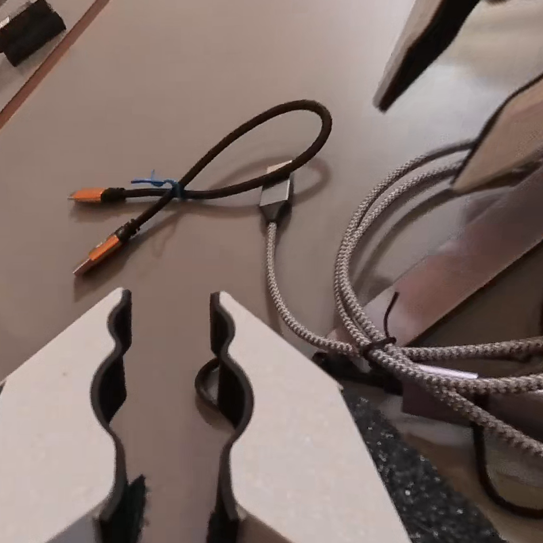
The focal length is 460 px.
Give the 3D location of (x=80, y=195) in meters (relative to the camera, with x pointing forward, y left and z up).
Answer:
(0.261, 0.113, 0.043)

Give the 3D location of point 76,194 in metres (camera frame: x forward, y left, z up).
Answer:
(0.262, 0.116, 0.044)

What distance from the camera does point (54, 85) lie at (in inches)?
14.05

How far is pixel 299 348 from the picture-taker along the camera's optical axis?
0.18m

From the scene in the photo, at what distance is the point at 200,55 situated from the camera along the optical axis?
1.033 feet

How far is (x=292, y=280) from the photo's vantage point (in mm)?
202

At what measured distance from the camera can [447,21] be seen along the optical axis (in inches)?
6.71

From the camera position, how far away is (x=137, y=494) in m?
0.16

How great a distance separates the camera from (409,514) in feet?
0.23

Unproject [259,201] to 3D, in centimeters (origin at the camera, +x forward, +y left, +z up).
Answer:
(23.2, 0.9, 3.1)

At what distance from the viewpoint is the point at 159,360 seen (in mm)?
194

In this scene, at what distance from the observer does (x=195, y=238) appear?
0.23 metres
